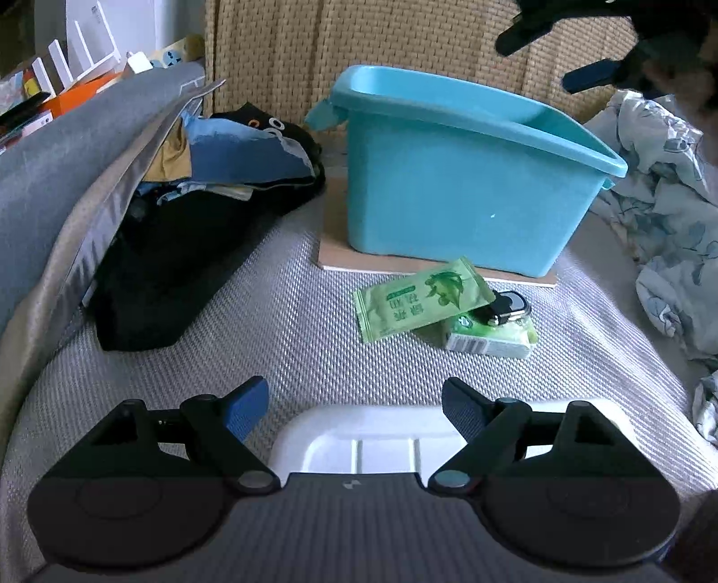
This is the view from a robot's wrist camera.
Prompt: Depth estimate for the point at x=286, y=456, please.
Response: 160 millimeters

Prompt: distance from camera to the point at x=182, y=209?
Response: 284 millimeters

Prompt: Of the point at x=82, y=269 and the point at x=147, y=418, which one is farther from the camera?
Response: The point at x=82, y=269

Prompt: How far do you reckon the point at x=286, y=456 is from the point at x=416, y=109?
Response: 223 millimeters

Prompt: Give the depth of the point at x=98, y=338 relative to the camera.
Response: 198 millimeters

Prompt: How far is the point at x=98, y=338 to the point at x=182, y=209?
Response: 147 millimeters

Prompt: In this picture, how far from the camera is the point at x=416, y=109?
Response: 192 millimeters

